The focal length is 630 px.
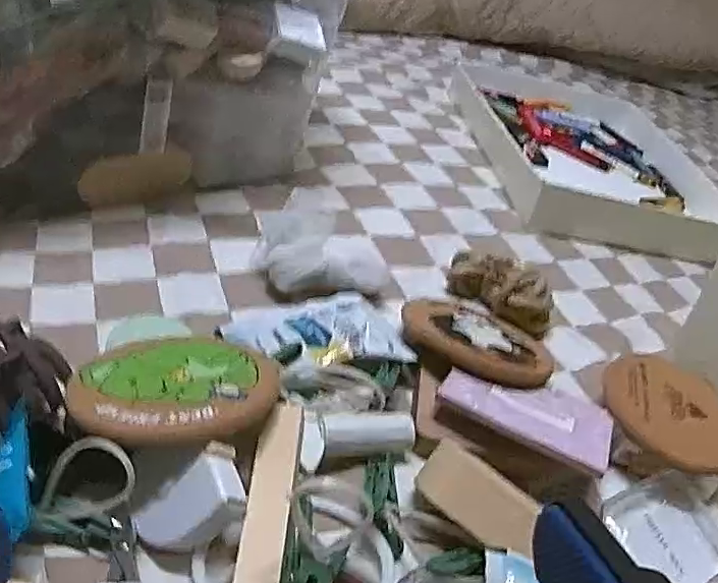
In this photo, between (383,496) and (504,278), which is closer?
(383,496)

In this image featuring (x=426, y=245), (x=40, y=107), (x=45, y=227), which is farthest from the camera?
(x=426, y=245)

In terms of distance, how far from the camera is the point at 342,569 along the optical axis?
0.234 meters

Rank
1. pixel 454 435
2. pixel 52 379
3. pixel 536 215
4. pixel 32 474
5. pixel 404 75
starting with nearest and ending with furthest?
pixel 32 474 → pixel 52 379 → pixel 454 435 → pixel 536 215 → pixel 404 75

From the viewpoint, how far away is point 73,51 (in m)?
0.346

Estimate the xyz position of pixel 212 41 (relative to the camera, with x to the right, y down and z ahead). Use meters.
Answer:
(-0.096, -0.174, 0.398)

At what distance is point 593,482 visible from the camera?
1.026ft

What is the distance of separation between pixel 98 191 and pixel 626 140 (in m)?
0.662

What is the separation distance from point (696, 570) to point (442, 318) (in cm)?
20.6

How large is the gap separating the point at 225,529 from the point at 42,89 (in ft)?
0.969

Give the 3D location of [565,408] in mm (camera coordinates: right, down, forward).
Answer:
(113, 61, 323)

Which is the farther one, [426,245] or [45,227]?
[426,245]

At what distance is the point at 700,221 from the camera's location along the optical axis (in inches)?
21.15

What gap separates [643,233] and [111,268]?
0.457 meters

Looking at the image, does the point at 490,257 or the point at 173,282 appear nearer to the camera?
the point at 173,282

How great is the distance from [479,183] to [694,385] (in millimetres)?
295

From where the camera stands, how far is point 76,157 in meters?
0.402

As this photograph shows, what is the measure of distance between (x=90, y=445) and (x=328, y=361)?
5.35 inches

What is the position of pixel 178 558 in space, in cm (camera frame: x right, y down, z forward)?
(-7.2, 11.1, 23.4)

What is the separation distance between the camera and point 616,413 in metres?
0.318

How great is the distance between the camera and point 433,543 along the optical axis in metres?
0.264

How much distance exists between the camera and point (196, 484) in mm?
227

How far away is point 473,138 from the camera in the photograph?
667 mm
